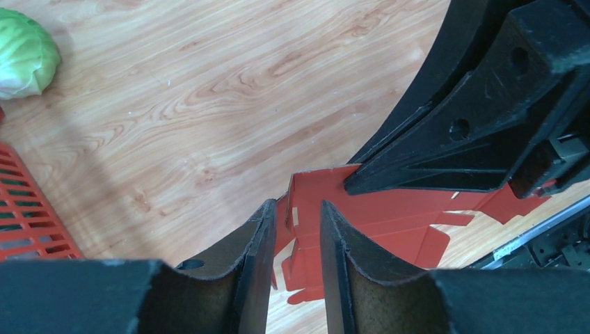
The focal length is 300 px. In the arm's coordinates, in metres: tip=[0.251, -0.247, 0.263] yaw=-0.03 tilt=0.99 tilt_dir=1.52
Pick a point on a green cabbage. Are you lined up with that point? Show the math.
Green cabbage: pixel (29, 56)
Spot straight below the gripper: (295, 204)
Error right in the picture ≈ -0.293 m
Error up in the picture ≈ 0.156 m
Picture right, in the arm's axes = (cos(yaw), sin(yaw)) = (cos(-0.03), sin(-0.03)) = (1.000, -0.030)
Picture up, in the arm's axes = (-sin(yaw), cos(yaw)) = (0.030, 1.000)
Move = error right * picture right + error up * picture up = -0.293 * (1.000, -0.030) + 0.156 * (0.030, 1.000) = (-0.288, 0.165) m
Target = tip + move = (0.251, -0.247) + (-0.288, 0.165) = (-0.037, -0.082) m
Length of the move = sqrt((-0.288)^2 + 0.165^2) = 0.332 m
Lined up (within 0.02 m)? 0.332 >= 0.02, so no
